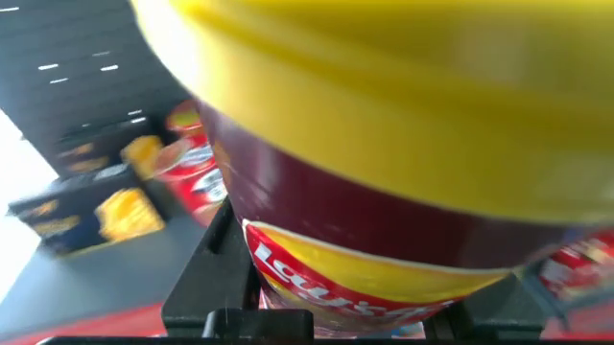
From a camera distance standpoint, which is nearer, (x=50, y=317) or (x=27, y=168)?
(x=50, y=317)

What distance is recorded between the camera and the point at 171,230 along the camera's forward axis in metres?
0.444

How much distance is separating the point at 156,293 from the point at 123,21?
0.359 meters

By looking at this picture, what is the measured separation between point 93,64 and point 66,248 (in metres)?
0.260

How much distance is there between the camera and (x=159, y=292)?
0.373m

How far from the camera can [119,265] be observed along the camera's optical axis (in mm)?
412

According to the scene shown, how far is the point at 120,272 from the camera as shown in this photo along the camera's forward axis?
404 millimetres

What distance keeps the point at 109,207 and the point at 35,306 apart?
141mm

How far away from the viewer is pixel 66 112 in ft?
1.591

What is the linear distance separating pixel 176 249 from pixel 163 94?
24.6cm

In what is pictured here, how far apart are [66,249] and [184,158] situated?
224mm

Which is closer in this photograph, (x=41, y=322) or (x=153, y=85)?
(x=41, y=322)

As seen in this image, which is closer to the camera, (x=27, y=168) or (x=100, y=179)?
(x=100, y=179)

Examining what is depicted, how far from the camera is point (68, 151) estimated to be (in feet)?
1.598

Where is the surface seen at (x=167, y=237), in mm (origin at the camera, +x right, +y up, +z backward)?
(-189, -84, -436)

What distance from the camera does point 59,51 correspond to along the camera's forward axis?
436mm

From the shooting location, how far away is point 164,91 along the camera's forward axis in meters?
0.500

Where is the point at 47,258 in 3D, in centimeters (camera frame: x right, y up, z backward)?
(-35.8, -11.5, -44.2)

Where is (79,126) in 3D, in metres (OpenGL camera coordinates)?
(-0.356, 0.078, -0.500)

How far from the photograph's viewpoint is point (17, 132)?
0.490 meters

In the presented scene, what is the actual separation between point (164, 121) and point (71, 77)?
5.31 inches
